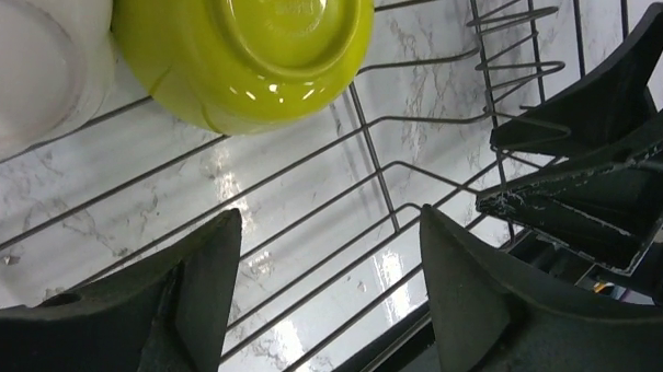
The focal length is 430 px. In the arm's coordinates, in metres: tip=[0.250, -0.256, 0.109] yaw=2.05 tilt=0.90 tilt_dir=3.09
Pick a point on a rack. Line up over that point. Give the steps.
Rack: pixel (414, 120)
Spot straight below the gripper: (231, 179)
Error right in the picture ~ 0.131 m
Error up in the picture ~ 0.029 m
Picture right, in the arm's axes = (cos(yaw), sin(yaw)) = (cos(2.05), sin(2.05)) = (-0.461, 0.887)
Picture up, in the arm's axes = (-sin(yaw), cos(yaw)) = (-0.887, -0.461)
Move = error right * picture right + error up * picture up = 0.131 * (-0.461, 0.887) + 0.029 * (-0.887, -0.461) = (-0.086, 0.103) m
New position = tip + move = (0.250, -0.256) + (-0.086, 0.103) = (0.164, -0.153) m
Distance to move = sqrt((-0.086)**2 + 0.103**2) = 0.134 m
Already lined up (within 0.02 m)? 0.134 >= 0.02, so no
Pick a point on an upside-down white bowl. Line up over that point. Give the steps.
Upside-down white bowl: pixel (26, 21)
Spot straight below the gripper: (231, 179)
Error right in the picture ~ -0.082 m
Error up in the picture ~ 0.063 m
Picture right, in the arm's axes = (cos(yaw), sin(yaw)) = (cos(2.05), sin(2.05)) = (-0.461, 0.887)
Picture up, in the arm's axes = (-sin(yaw), cos(yaw)) = (-0.887, -0.461)
Move = error right * picture right + error up * picture up = -0.082 * (-0.461, 0.887) + 0.063 * (-0.887, -0.461) = (-0.018, -0.102) m
New position = tip + move = (0.250, -0.256) + (-0.018, -0.102) = (0.232, -0.358) m
Distance to move = sqrt((-0.018)**2 + (-0.102)**2) = 0.104 m
Already lined up (within 0.02 m)? 0.104 >= 0.02, so no
